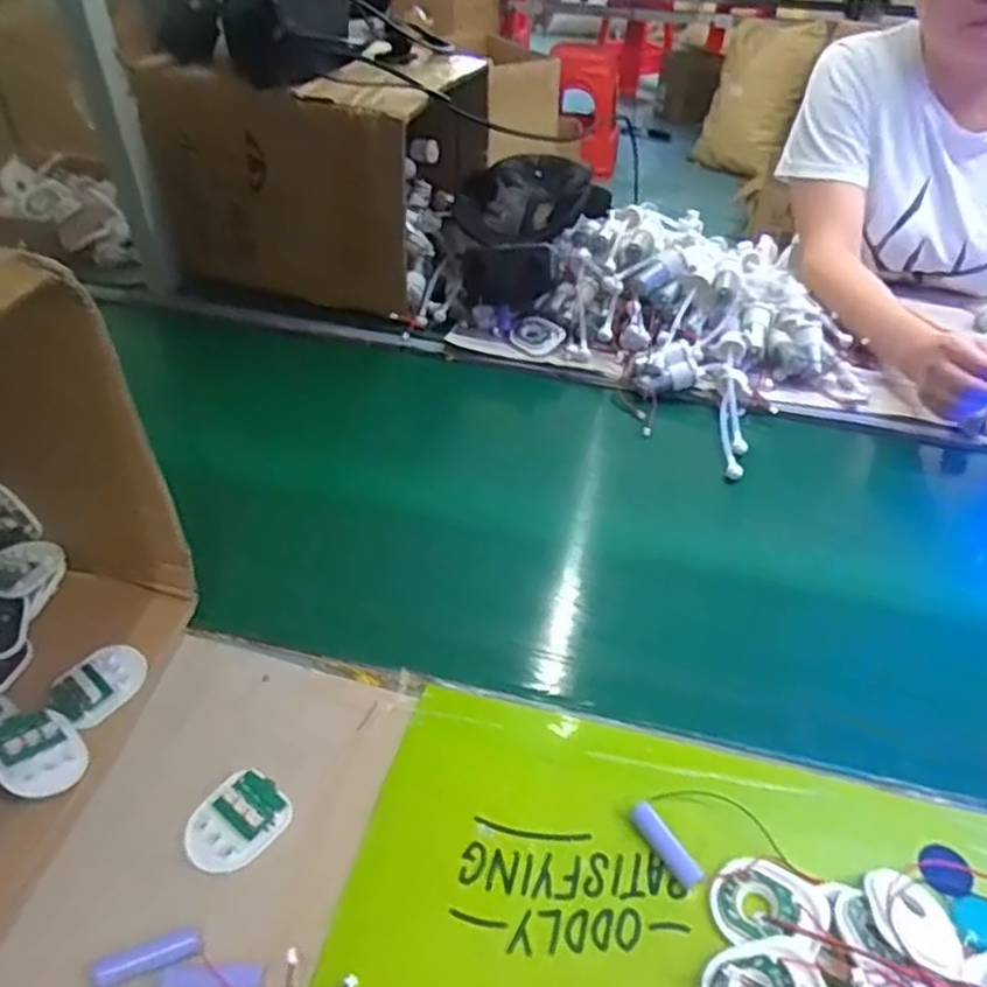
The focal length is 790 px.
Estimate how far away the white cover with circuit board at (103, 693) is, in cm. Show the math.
Endpoints: (61, 714), (140, 652)
Actual span ~ 6.6 cm
Span in pixels = sqrt((140 - 61)**2 + (714 - 652)**2) = 100 px
Distance = focal length * actual span / span in pixels = 790 * 6.6 / 100 = 52.1 cm
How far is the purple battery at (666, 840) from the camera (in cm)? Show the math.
Endpoints: (634, 806), (697, 885)
Actual span ~ 5.8 cm
Span in pixels = sqrt((697 - 634)**2 + (885 - 806)**2) = 101 px
Distance = focal length * actual span / span in pixels = 790 * 5.8 / 101 = 45.4 cm
